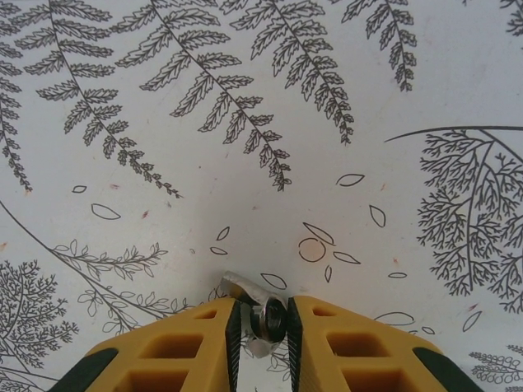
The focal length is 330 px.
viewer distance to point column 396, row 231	3 inches
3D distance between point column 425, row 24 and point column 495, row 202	2 inches
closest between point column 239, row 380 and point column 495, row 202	point column 495, row 202
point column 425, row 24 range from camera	3 inches
